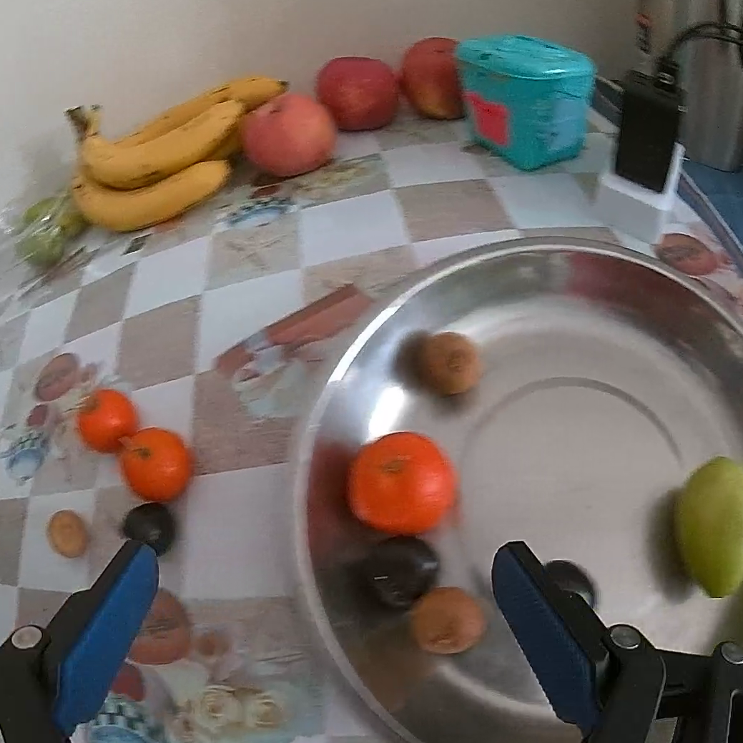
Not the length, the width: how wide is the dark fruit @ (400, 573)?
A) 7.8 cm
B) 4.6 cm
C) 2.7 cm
C) 2.7 cm

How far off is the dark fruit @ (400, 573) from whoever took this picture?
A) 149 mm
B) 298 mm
A) 149 mm

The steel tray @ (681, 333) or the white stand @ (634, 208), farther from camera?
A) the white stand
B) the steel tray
A) the white stand

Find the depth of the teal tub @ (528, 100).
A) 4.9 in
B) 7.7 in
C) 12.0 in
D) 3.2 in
B) 7.7 in

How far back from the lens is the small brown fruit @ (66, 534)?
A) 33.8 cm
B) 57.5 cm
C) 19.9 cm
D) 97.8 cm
C) 19.9 cm

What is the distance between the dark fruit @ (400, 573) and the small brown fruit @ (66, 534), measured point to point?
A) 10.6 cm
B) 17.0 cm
B) 17.0 cm

